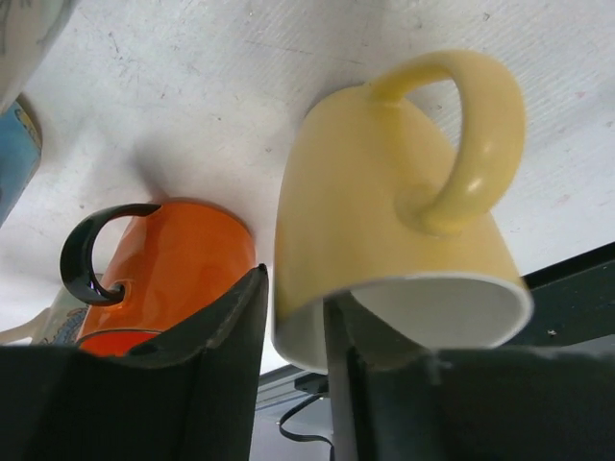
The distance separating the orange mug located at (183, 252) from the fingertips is 7.5 cm.
